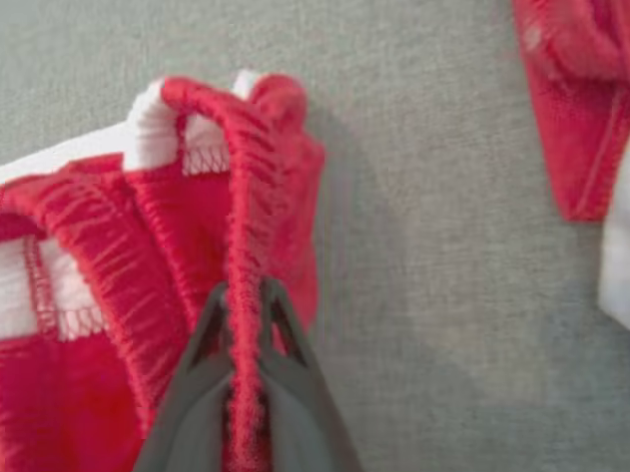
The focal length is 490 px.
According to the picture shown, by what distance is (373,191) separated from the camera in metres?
0.163

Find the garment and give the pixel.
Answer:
(69, 295)

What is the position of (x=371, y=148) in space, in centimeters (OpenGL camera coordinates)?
(1.8, 2.8, -16.5)

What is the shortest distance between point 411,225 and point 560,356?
54 mm

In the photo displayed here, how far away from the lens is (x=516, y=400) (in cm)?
14.7

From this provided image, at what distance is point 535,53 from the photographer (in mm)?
142

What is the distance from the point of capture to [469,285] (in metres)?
0.153

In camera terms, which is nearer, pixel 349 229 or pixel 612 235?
pixel 612 235

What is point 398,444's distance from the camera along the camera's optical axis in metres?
0.154

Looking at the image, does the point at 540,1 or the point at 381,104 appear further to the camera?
the point at 381,104

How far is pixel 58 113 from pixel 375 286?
162mm

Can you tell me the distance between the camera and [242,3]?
0.187m

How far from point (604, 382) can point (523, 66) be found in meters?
0.091

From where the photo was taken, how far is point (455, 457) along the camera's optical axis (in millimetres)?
150

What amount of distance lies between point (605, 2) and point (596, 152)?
0.037 m

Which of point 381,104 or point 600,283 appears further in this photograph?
point 381,104

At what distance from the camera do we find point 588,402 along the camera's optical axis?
14.2 cm

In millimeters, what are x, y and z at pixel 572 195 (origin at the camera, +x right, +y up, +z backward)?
(67, 11, -143)
